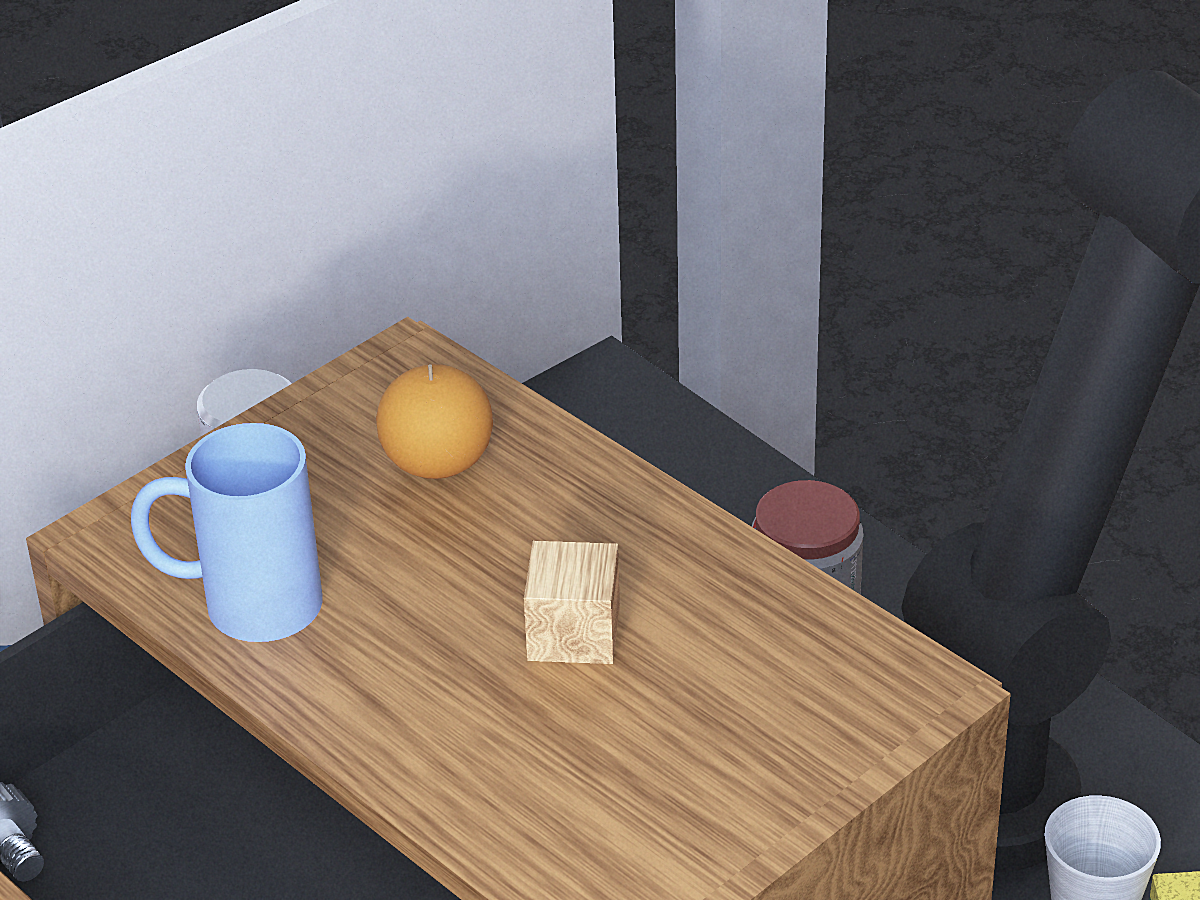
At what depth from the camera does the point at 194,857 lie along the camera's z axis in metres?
1.653

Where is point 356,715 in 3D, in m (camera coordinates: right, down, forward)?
(-0.134, 0.146, 1.548)

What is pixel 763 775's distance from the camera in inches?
59.25

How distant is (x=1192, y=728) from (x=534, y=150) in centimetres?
141.2

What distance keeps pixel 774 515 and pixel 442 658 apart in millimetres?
578

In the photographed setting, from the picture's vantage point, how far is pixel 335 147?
2.192 metres

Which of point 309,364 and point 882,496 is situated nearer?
point 309,364

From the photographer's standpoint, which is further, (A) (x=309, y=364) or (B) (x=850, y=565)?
(A) (x=309, y=364)

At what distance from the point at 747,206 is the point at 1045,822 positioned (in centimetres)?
116.1

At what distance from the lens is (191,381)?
2.211m

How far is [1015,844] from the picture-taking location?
6.568 feet

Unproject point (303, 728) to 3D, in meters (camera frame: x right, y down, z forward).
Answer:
(-0.162, 0.153, 1.541)

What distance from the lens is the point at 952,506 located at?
3.702 meters

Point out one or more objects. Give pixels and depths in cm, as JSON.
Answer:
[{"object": "bolt", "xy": [18, 834], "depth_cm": 162.8}, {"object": "block", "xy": [572, 602], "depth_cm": 154.6}]

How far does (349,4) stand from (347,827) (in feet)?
2.385

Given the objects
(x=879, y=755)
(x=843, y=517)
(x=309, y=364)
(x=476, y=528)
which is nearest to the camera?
(x=879, y=755)

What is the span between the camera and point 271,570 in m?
1.564

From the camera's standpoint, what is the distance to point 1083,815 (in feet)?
6.469
